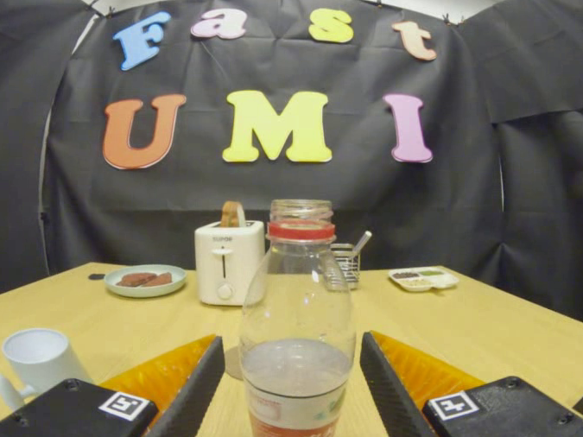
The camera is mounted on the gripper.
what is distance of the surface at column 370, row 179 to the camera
0.828 m.

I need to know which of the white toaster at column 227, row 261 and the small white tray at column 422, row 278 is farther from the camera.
The small white tray.

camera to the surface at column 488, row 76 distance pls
0.841 m.

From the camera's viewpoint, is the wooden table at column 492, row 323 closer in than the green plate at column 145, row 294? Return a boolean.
True

